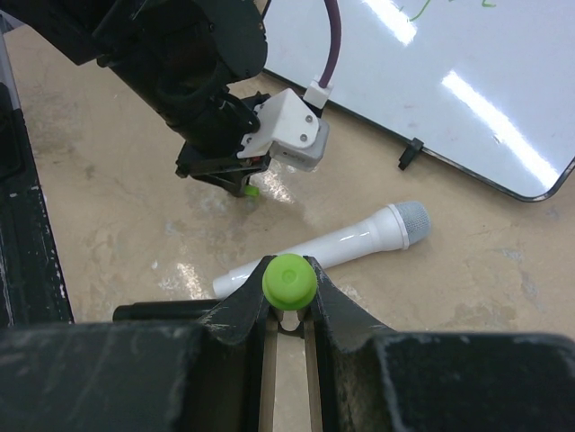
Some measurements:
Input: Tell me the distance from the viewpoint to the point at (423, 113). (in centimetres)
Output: Around 40 centimetres
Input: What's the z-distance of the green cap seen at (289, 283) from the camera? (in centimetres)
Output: Around 9 centimetres
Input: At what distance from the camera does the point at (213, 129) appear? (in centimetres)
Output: Around 30 centimetres
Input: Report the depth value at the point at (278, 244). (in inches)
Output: Around 16 inches
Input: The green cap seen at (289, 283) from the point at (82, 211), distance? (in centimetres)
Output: Around 46 centimetres
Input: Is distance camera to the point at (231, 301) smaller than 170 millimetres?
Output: Yep
